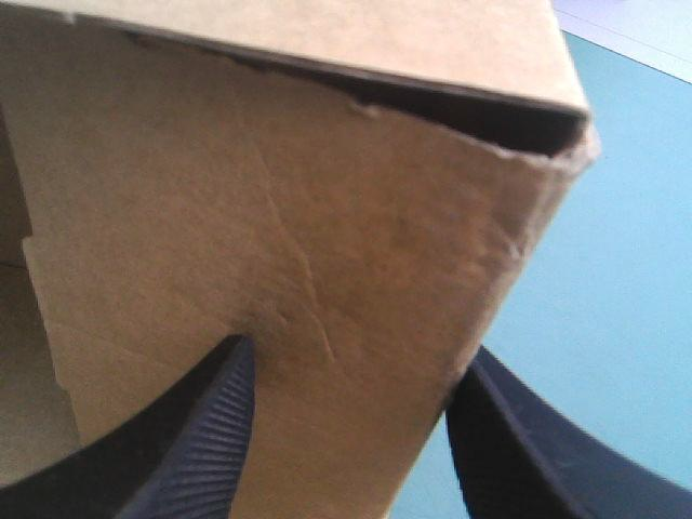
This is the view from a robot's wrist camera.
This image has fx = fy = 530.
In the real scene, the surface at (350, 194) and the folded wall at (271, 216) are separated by 1.7 cm, point to point.
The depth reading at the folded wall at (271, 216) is 9.5 cm.
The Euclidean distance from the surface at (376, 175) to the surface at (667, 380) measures 26.0 cm.
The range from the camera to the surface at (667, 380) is 27.2 cm.
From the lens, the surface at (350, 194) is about 8.7 cm away.
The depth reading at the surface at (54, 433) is 22.9 cm.
